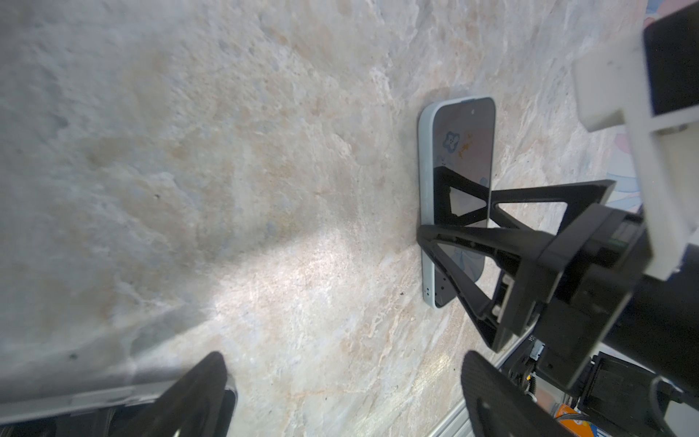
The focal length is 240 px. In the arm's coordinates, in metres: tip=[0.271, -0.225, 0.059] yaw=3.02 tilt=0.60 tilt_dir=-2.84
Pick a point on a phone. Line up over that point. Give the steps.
Phone: at (457, 123)
Going straight down, the gripper lands at: (292, 303)
Gap right in the picture ≈ 0.117 m
Gap up in the picture ≈ 0.095 m
Picture right, in the arm's axes = (cos(yaw), sin(yaw)) = (cos(3.02), sin(3.02)) = (-0.993, 0.121)
Picture up, in the arm's axes = (-sin(yaw), cos(yaw)) = (-0.121, -0.993)
Move = gap right × picture right + gap up × picture up = 0.117 × (-0.993, 0.121) + 0.095 × (-0.121, -0.993) = (-0.128, -0.080) m
New position = tip + move = (0.271, -0.225) + (-0.128, -0.080) = (0.143, -0.305) m
Distance to move = √((-0.128)² + (-0.080)²) = 0.151 m
Already lined up (within 0.02 m)? 0.151 ≥ 0.02, so no
